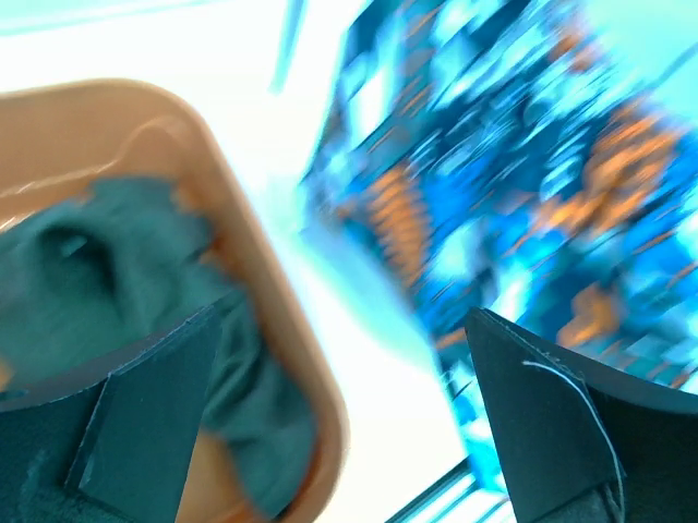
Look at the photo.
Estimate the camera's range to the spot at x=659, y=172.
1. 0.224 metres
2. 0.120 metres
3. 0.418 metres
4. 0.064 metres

1

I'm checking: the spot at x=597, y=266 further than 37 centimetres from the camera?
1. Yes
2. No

2

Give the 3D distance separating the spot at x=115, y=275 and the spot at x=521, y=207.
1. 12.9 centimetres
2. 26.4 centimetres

2

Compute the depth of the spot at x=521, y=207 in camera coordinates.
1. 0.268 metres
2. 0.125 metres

1

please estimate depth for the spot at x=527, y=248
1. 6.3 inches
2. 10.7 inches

2

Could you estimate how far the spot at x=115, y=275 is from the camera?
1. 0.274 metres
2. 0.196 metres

1

